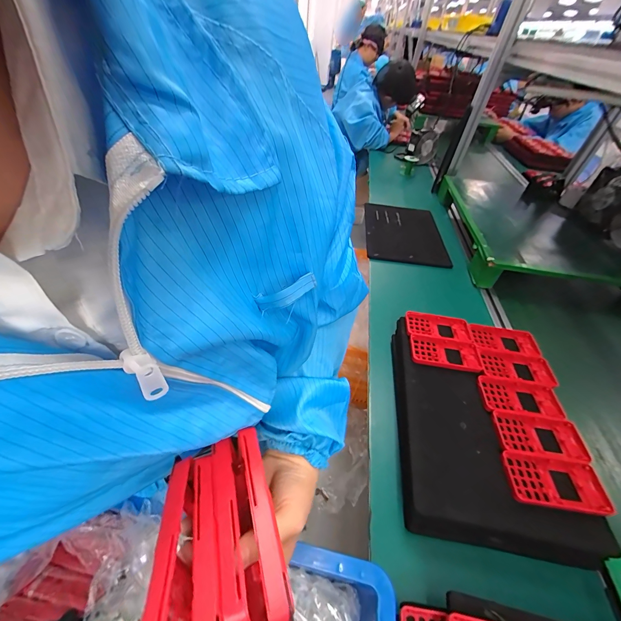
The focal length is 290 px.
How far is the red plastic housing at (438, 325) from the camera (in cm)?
58.5
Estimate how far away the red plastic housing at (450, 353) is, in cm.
54.1
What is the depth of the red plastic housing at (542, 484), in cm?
39.3
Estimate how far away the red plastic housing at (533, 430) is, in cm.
43.7
